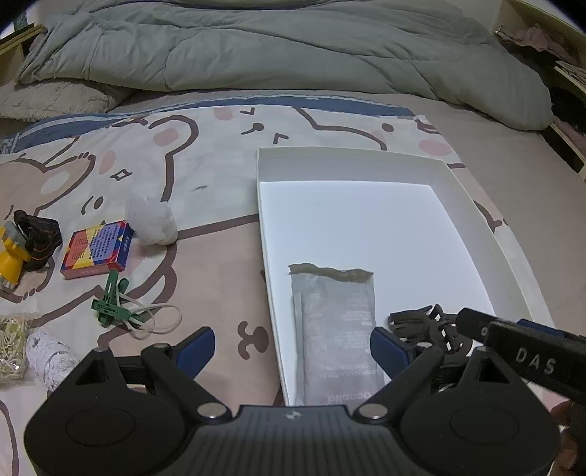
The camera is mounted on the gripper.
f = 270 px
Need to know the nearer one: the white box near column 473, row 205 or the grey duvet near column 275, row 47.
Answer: The white box
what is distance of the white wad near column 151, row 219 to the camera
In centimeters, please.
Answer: Roughly 24.1 centimeters
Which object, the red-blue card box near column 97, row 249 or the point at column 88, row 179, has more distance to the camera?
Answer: The point at column 88, row 179
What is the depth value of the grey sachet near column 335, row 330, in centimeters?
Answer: Roughly 22.1 centimeters
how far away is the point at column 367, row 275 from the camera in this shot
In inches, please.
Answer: Roughly 10.1 inches
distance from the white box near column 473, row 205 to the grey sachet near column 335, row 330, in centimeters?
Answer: Roughly 25.5 centimeters
